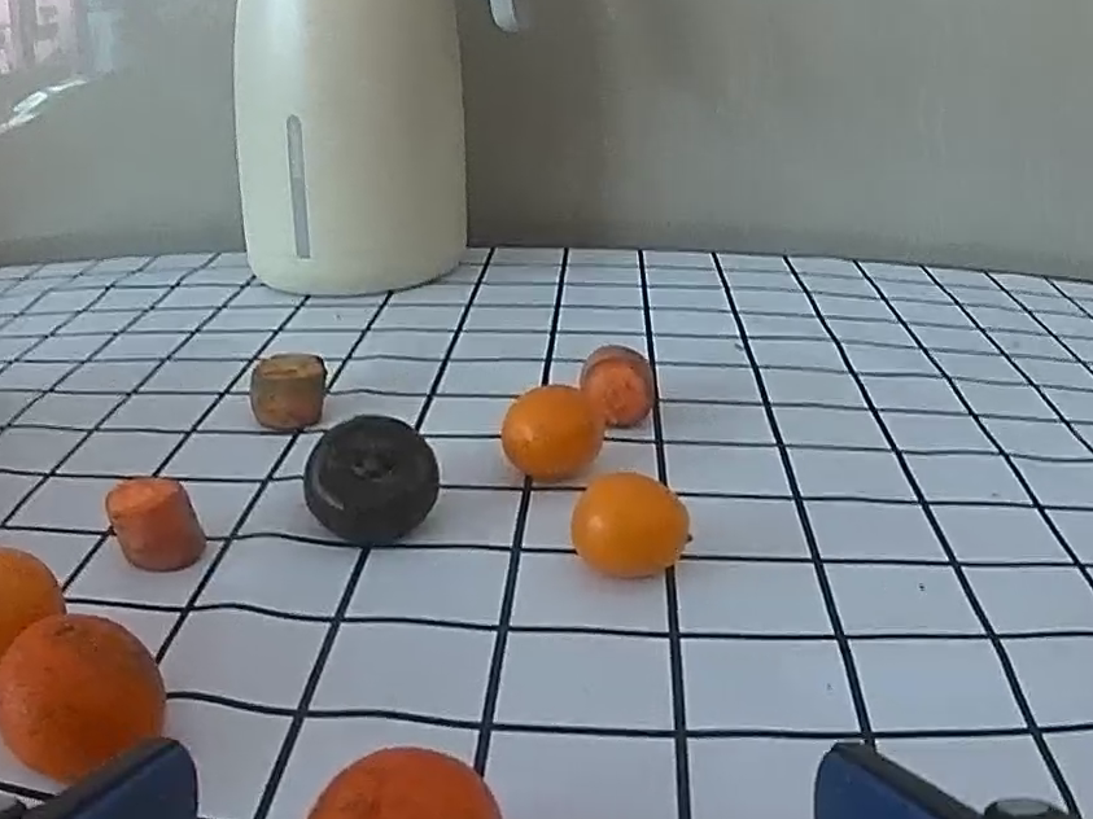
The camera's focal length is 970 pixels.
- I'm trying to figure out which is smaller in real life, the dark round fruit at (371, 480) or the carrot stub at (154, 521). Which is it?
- The carrot stub.
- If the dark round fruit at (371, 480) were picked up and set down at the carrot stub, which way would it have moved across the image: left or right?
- Left.
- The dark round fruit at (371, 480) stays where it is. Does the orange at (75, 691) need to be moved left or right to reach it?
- Right.
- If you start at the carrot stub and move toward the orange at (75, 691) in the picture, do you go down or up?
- Down.
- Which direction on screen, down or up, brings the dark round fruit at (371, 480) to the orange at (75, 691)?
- Down.
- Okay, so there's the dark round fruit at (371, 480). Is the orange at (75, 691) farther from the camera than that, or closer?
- Closer.
